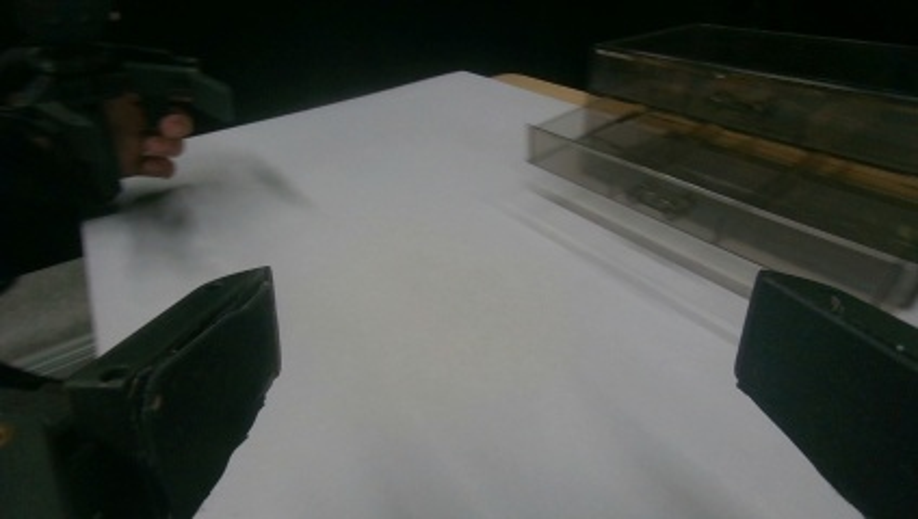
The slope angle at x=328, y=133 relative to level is 0 deg.
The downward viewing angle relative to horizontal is 36 deg.
